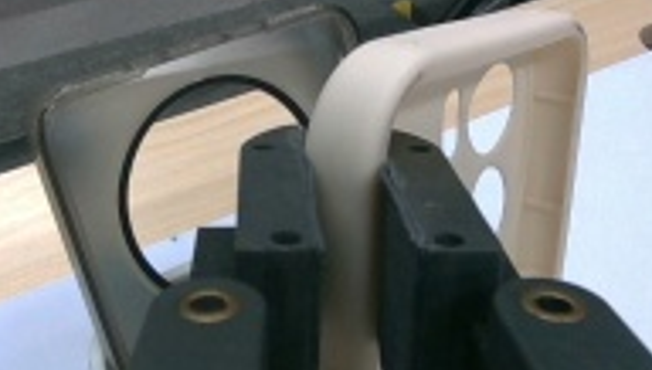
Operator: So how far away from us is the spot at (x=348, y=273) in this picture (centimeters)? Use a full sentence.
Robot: From the lens, the spot at (x=348, y=273) is about 10.1 cm away.
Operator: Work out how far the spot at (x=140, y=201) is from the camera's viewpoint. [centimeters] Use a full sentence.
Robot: The camera sees the spot at (x=140, y=201) at a depth of 35.7 cm.
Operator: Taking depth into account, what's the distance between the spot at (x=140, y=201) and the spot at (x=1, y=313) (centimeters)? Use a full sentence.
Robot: distance from the spot at (x=140, y=201) to the spot at (x=1, y=313) is roughly 9.1 cm
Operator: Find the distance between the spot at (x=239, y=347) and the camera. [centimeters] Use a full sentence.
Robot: Seen from the camera, the spot at (x=239, y=347) lies at a depth of 6.6 cm.
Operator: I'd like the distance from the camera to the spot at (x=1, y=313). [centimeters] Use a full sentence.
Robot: Along the camera's viewing axis, the spot at (x=1, y=313) is 28.6 cm out.
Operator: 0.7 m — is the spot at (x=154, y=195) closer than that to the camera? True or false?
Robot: true
